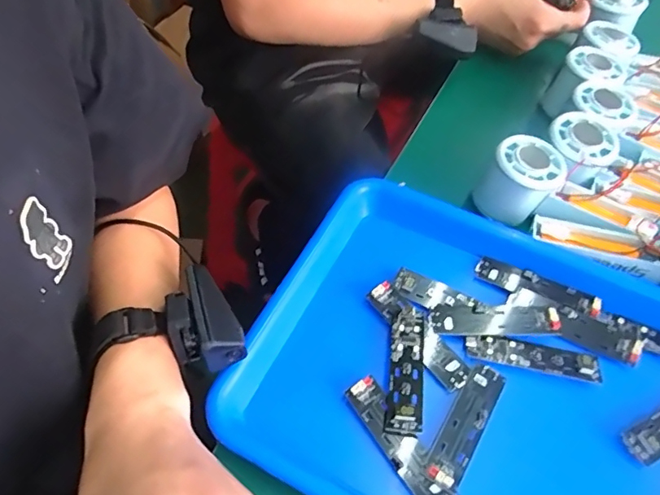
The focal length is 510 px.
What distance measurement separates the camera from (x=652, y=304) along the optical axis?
0.401m

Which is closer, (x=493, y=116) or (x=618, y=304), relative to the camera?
(x=618, y=304)

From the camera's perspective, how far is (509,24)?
0.582 m

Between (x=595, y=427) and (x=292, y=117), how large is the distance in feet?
1.606

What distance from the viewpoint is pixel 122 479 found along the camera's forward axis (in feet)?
0.745

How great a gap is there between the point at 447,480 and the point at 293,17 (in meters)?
0.456

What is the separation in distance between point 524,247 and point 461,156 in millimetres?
205

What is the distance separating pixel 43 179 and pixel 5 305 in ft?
0.208

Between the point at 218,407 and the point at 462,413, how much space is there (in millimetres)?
164

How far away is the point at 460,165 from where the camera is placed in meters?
0.595

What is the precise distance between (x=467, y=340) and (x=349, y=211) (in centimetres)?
14.5

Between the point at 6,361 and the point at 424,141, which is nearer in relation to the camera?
the point at 6,361

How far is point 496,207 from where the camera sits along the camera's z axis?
1.557ft

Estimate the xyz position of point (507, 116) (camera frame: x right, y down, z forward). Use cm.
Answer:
(20.0, -14.9, 59.5)

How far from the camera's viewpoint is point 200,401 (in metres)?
0.320

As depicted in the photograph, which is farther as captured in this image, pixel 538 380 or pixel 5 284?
pixel 538 380

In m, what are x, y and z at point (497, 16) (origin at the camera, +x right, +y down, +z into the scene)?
(0.185, -0.256, 0.581)

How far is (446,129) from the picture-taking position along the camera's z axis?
1.981ft

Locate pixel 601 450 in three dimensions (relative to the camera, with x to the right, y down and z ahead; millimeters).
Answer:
(180, 135, 353)

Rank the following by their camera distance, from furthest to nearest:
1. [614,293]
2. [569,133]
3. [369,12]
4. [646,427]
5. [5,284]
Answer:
1. [369,12]
2. [569,133]
3. [614,293]
4. [646,427]
5. [5,284]

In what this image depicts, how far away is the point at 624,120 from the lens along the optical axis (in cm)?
48.2

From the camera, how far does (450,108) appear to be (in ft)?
1.973

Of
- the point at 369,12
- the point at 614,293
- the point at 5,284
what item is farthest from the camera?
the point at 369,12
